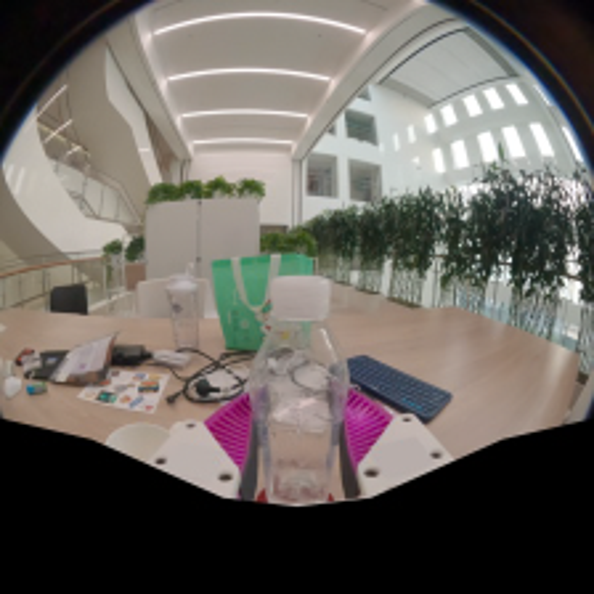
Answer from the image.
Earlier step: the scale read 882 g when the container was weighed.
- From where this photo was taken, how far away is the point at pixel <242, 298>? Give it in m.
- 0.59 m
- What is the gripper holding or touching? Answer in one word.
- Bottle
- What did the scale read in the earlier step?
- The scale read 882 g.
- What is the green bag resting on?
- The green bag is on the light wooden table.
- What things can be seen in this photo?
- There is a clear bottle with a white cap, a green bag, a dark blue keyboard, a clear tumbler, black cables, a sheet of stickers, a table, chairs and plants.
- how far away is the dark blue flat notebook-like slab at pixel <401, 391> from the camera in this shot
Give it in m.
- 0.40 m
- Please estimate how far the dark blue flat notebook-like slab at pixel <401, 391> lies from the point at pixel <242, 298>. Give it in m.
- 0.44 m
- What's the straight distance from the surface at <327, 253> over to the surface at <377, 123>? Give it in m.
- 4.80 m
